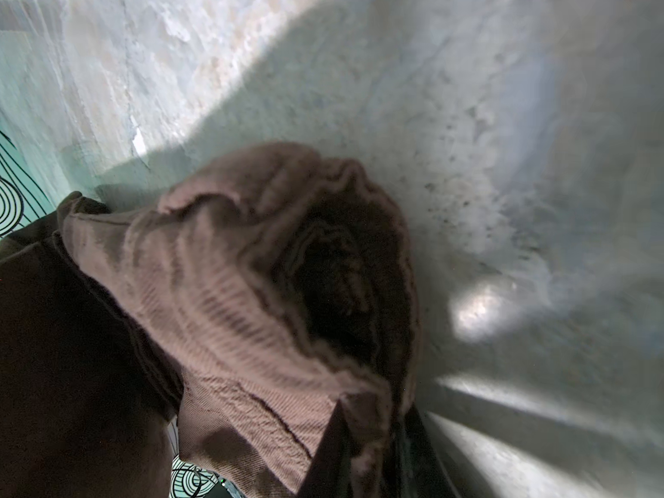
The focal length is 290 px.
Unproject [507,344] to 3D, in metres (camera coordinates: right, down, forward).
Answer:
(0.040, 0.020, 0.061)

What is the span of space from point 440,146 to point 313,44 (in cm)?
3.7

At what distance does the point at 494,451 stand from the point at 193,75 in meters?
0.144

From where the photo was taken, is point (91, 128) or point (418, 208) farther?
point (91, 128)

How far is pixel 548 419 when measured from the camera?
0.202 ft

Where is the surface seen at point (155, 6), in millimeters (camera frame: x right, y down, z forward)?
(-56, -74, 102)

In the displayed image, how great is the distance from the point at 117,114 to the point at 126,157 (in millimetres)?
27

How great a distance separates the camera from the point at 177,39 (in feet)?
0.333

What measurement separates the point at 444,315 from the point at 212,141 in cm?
9.8

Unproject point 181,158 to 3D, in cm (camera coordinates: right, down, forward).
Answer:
(-6.5, -3.8, 13.8)

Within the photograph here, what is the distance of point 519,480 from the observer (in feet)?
0.249

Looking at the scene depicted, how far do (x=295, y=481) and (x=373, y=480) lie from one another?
0.088 metres

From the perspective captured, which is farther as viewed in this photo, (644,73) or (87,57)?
(87,57)

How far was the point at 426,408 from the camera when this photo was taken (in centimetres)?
9.1

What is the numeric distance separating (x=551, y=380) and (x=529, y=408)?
0.012 meters

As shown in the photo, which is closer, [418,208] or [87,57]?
[418,208]

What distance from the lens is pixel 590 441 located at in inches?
2.22

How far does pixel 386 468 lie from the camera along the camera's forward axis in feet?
0.257

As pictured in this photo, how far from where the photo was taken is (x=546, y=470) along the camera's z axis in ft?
0.223

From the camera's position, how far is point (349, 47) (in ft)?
0.194

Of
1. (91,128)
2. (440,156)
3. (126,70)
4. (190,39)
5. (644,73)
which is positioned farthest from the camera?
(91,128)

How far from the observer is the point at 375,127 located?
6.3 cm

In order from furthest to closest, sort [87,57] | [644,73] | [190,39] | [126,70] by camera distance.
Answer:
[87,57] → [126,70] → [190,39] → [644,73]
